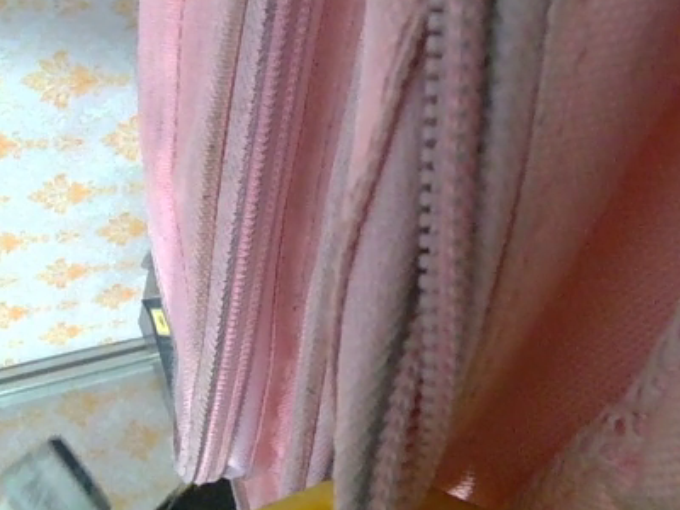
[request] Given point 493,11 and point 4,266, return the one closer to the camera.
[reply] Point 493,11.
[request] Compare the depth of point 36,104 and point 385,281. Which is farther?
[reply] Point 36,104.
[request] i need the depth for point 410,138
[reply] 6.0 centimeters.
[request] Point 493,11 is how far from point 36,104?
[reply] 56.4 centimeters.
